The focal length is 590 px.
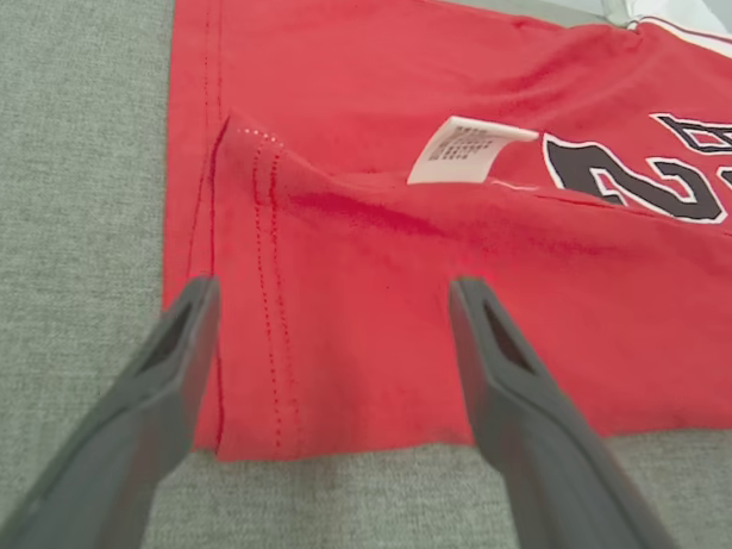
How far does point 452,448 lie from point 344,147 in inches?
3.92

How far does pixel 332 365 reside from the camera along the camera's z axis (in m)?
0.148

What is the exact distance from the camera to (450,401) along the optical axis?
0.496 feet

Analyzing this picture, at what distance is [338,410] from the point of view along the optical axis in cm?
14.2

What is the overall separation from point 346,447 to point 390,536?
22 millimetres

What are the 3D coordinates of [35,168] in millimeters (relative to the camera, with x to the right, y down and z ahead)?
(-94, -30, 156)

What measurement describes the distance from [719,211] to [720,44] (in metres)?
0.158

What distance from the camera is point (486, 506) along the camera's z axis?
14.5cm

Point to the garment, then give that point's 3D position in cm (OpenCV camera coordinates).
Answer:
(400, 61), at (1.3, -8.7, 23.2)

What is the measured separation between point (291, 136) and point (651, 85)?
0.190 meters

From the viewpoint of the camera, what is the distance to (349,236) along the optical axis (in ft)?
0.552

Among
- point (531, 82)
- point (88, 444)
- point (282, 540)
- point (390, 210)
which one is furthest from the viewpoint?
point (531, 82)

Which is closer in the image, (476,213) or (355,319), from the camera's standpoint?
(355,319)

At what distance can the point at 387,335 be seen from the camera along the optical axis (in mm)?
157

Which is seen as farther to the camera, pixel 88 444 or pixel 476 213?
pixel 476 213

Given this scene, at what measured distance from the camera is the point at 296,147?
7.21 inches

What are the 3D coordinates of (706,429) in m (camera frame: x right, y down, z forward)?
(0.099, 0.045, 0.178)

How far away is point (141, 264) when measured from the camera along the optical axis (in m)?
0.149
